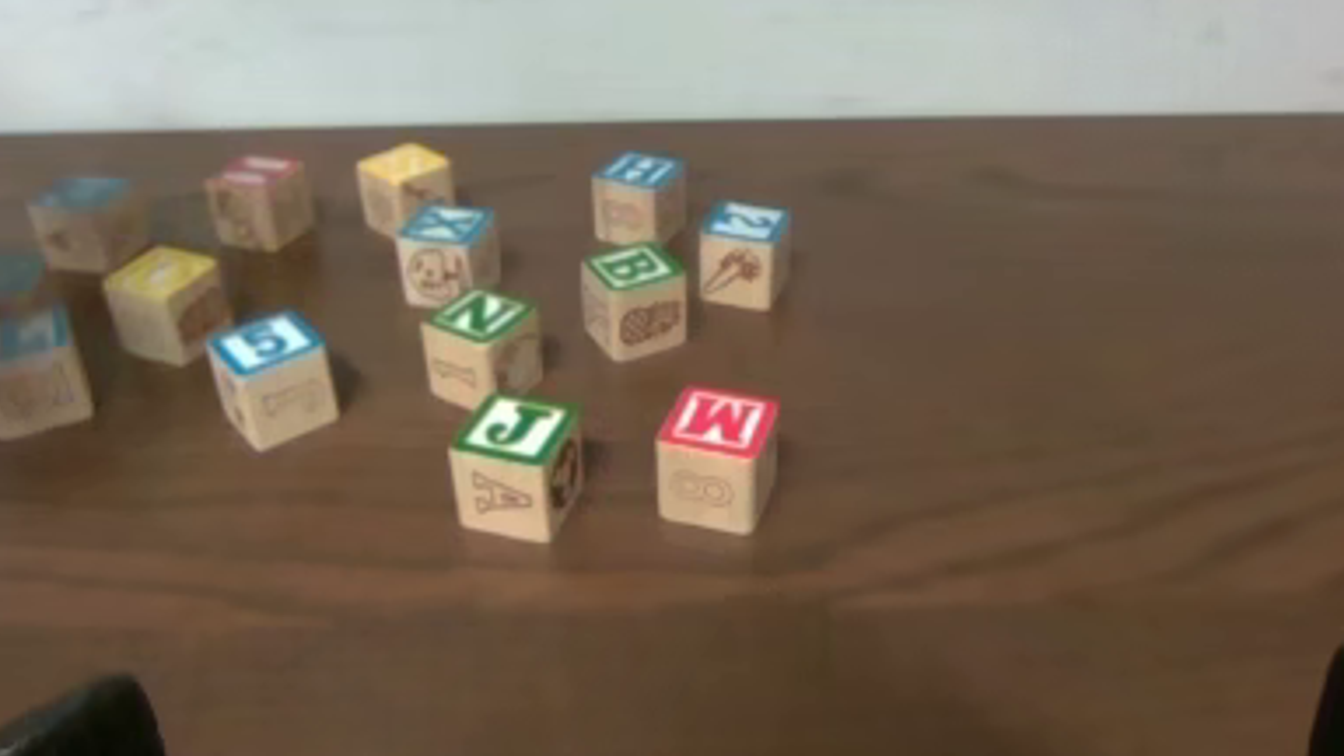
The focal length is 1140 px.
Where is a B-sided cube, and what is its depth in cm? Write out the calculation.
Location: (519, 449)
Opposite edges: (518, 397), (518, 537)
Size in pixels = 537 - 397 = 140 px
True size ≈ 4.2 cm
Distance from the camera = focal length × true size / size in pixels = 1140 × 4.2 / 140 = 34.2 cm
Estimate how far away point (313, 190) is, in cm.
53.9
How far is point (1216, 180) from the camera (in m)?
0.552
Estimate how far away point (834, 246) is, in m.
0.495
